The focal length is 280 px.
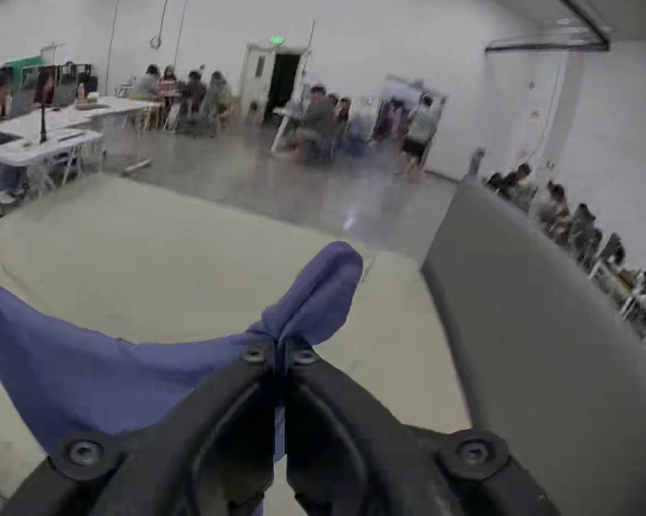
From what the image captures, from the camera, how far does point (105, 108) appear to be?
5.504 feet

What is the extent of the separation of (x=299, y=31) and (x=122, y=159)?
5.18 meters

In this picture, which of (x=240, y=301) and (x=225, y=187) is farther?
(x=225, y=187)

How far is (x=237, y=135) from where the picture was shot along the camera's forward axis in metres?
4.93

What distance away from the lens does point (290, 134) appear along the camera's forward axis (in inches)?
163.49

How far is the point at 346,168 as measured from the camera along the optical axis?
191.60 inches

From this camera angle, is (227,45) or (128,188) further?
(227,45)

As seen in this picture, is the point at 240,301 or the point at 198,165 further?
the point at 198,165

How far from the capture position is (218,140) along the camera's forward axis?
14.161 ft

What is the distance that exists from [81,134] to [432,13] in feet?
24.59

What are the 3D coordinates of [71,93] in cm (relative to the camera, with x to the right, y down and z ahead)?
(-237.1, -152.5, 154.3)

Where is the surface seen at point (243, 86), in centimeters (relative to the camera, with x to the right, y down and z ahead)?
(-187.6, -424.3, 576.9)

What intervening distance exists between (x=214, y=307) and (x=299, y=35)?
6858 millimetres

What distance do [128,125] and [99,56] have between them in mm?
4549

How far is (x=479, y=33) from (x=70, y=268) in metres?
8.49

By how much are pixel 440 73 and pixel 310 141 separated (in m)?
4.40

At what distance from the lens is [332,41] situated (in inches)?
203.37

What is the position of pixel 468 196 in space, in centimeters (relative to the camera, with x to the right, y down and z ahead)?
(64.3, -24.5, 109.5)

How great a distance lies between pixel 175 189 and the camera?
246.7cm

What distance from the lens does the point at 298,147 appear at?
4056mm

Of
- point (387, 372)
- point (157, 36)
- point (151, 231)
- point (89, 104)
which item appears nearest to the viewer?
point (387, 372)

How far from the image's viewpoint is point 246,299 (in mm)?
882

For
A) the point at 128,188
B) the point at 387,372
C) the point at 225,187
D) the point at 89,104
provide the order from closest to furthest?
the point at 387,372, the point at 128,188, the point at 89,104, the point at 225,187
